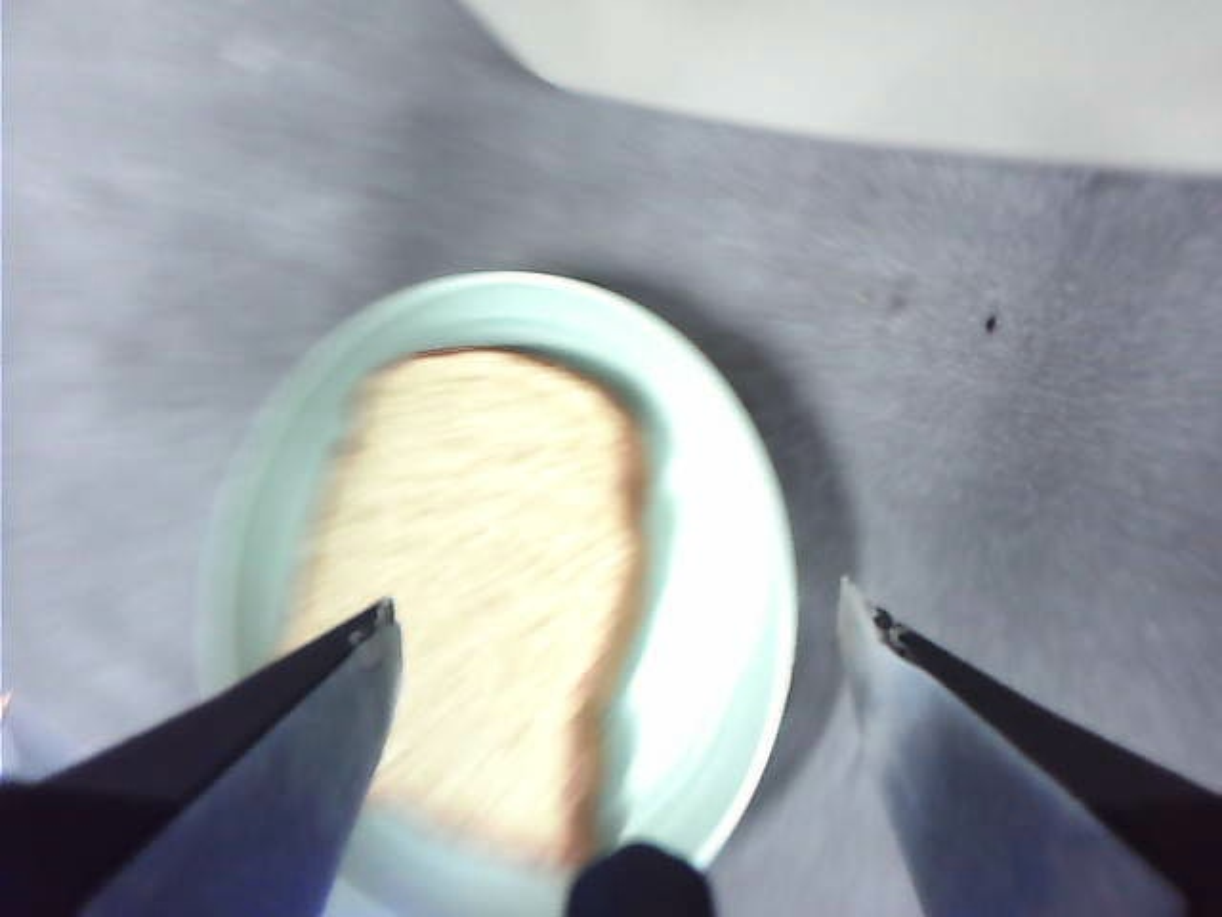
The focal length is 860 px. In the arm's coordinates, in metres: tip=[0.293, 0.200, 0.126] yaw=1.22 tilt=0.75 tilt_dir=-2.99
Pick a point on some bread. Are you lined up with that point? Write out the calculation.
Bread: at (480, 554)
Where the gripper would land if it went straight down: (780, 652)
Offset right in the image ~ -0.090 m
Offset up in the image ~ 0.030 m
Image right, in the arm's axes = (cos(yaw), sin(yaw)) = (cos(1.22), sin(1.22)) = (0.344, 0.939)
Image up, in the arm's axes = (-sin(yaw), cos(yaw)) = (-0.939, 0.344)
Move = offset right * image right + offset up * image up = -0.090 * (0.344, 0.939) + 0.030 * (-0.939, 0.344) = (-0.059, -0.074) m
Target = tip + move = (0.293, 0.200) + (-0.059, -0.074) = (0.234, 0.126) m
Length of the move = sqrt((-0.059)**2 + (-0.074)**2) = 0.095 m
Lined up (within 0.02 m)? 0.095 >= 0.02, so no
